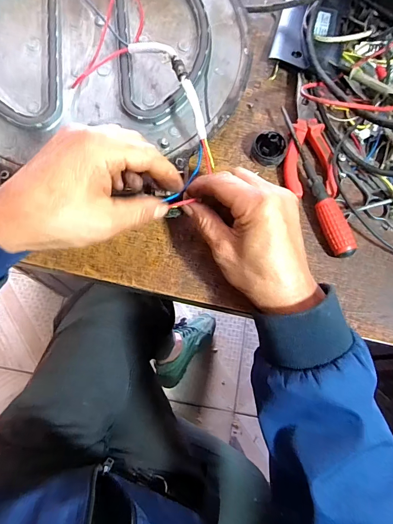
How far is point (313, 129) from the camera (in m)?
0.353
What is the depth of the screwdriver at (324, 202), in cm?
34.4
